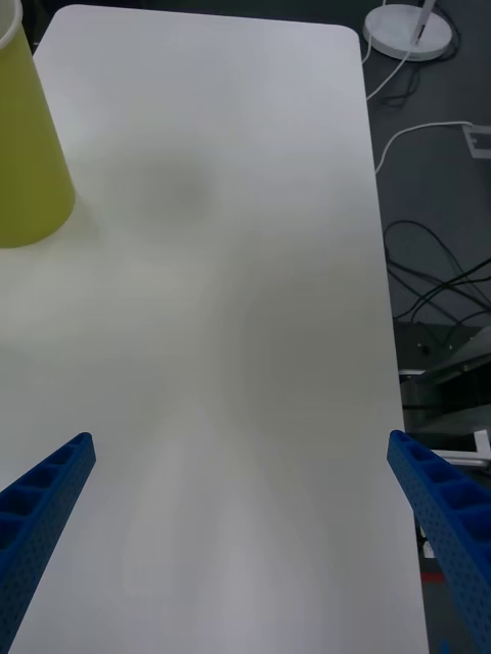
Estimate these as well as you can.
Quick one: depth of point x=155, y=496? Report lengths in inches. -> 16 in
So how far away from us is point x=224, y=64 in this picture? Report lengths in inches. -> 28 in
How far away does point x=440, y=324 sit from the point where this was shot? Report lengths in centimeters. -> 142 cm
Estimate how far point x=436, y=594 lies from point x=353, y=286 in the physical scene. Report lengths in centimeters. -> 97 cm
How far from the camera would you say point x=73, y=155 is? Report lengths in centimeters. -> 61 cm
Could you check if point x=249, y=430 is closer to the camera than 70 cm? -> yes
